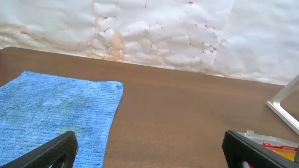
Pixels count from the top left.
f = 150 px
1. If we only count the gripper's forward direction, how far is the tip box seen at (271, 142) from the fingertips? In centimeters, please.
18.9 centimeters
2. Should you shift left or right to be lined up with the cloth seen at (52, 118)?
Left
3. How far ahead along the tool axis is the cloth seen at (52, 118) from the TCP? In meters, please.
0.162 meters
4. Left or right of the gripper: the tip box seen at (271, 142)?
Right
